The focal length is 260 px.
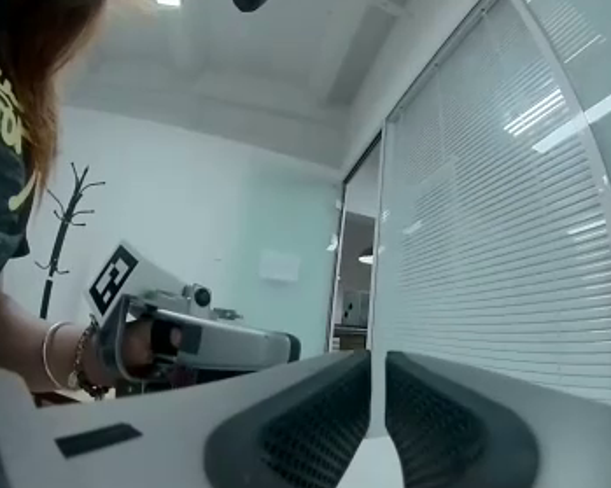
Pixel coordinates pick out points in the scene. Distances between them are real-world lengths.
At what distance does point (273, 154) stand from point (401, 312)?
1.83 metres

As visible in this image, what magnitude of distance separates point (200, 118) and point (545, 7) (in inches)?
102.42

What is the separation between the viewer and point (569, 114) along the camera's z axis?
1.205 feet

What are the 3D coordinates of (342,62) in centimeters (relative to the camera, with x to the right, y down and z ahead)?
(25.5, -167.2, 212.0)

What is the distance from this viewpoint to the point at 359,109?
7.197 ft

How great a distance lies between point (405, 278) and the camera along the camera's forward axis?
1.00 m

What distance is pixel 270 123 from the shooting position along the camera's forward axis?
243.3 centimetres

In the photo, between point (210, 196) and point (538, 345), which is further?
point (210, 196)

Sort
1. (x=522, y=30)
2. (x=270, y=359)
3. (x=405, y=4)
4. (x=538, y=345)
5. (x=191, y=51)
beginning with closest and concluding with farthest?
1. (x=270, y=359)
2. (x=538, y=345)
3. (x=522, y=30)
4. (x=405, y=4)
5. (x=191, y=51)

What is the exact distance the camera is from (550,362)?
0.37 metres

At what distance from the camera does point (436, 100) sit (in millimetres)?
1011

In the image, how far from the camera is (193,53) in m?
2.29

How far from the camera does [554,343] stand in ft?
1.21

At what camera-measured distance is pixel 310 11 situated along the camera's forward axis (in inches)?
72.77

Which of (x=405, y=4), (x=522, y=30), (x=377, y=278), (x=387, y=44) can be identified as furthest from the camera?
(x=387, y=44)

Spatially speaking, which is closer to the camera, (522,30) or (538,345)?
(538,345)

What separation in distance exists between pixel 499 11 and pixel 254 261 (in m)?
2.06

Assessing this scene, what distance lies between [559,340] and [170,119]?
2926 mm

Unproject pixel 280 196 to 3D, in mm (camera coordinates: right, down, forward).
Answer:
(-208, -386, 2208)

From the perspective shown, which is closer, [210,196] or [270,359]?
[270,359]

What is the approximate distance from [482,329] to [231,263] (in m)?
1.74

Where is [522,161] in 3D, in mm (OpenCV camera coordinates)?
(556, -217, 516)

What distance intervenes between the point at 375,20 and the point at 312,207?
68.28 inches
